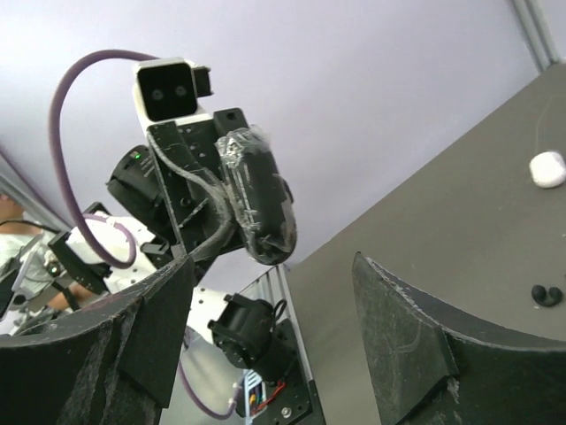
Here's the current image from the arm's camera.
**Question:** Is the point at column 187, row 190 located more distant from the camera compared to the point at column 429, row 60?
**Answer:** Nope

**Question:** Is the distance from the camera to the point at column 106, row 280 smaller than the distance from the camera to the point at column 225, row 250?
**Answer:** Nope

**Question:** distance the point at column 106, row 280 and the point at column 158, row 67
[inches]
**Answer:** 14.6 inches

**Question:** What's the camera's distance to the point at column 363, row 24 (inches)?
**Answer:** 26.1 inches

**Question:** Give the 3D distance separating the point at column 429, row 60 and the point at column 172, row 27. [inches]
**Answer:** 19.9 inches

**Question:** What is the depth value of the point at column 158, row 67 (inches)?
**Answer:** 9.9 inches

